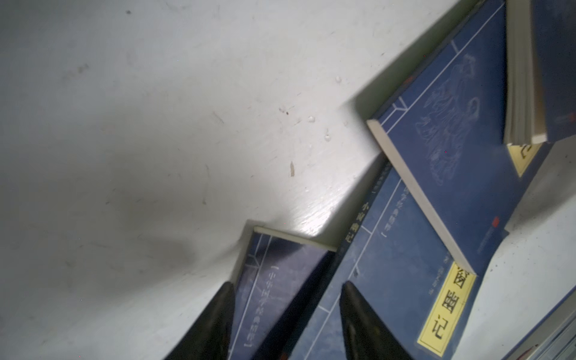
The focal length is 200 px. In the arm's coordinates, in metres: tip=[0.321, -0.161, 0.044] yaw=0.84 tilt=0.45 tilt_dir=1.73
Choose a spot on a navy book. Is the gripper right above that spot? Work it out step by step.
Navy book: at (403, 270)
Going straight down, the gripper lands at: (275, 264)
Gap right in the picture ≈ 0.083 m
Gap up in the picture ≈ -0.013 m
Picture right, in the arm's axes = (cos(yaw), sin(yaw)) = (cos(0.84), sin(0.84)) = (0.667, 0.745)
Picture up, in the arm's axes = (-sin(yaw), cos(yaw)) = (-0.745, 0.667)
Move = gap right × picture right + gap up × picture up = 0.083 × (0.667, 0.745) + (-0.013) × (-0.745, 0.667) = (0.065, 0.053) m
Target = tip + move = (0.321, -0.161) + (0.065, 0.053) = (0.386, -0.108) m
Length of the move = √(0.065² + 0.053²) = 0.084 m
Lined up (within 0.02 m)? 0.084 ≥ 0.02, so no
